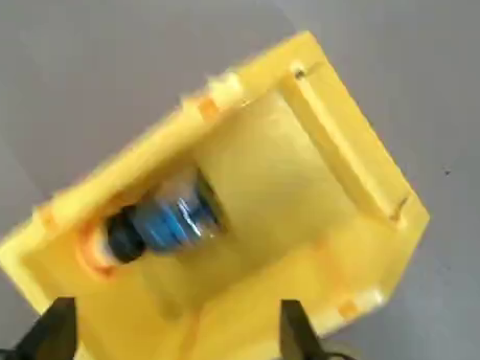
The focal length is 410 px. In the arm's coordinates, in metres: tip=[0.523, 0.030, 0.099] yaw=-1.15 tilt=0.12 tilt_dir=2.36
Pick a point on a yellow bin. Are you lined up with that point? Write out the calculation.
Yellow bin: at (326, 219)
Spot straight below the gripper: (206, 239)
Offset right in the picture ≈ 0.068 m
Offset up in the picture ≈ 0.015 m
Picture right, in the arm's axes = (cos(yaw), sin(yaw)) = (cos(-1.15), sin(-1.15)) = (0.408, -0.913)
Picture up, in the arm's axes = (-sin(yaw), cos(yaw)) = (0.913, 0.408)
Move = offset right * picture right + offset up * picture up = 0.068 * (0.408, -0.913) + 0.015 * (0.913, 0.408) = (0.041, -0.056) m
New position = tip + move = (0.523, 0.030) + (0.041, -0.056) = (0.564, -0.026) m
Distance to move = sqrt(0.041^2 + (-0.056)^2) = 0.069 m
Lined up (within 0.02 m)? 0.069 >= 0.02, so no
